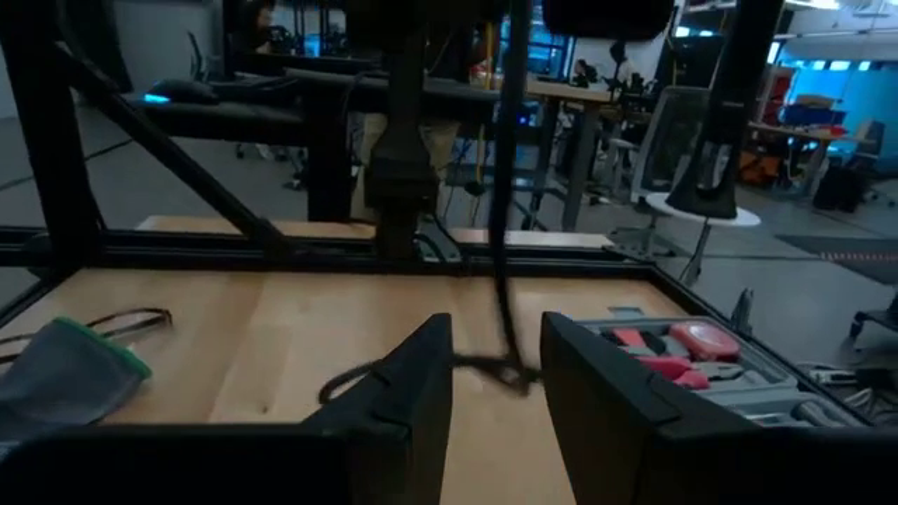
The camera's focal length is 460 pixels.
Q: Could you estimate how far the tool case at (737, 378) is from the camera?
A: 41.2 centimetres
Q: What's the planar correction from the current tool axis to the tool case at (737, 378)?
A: right 24.8 centimetres, down 19.5 centimetres
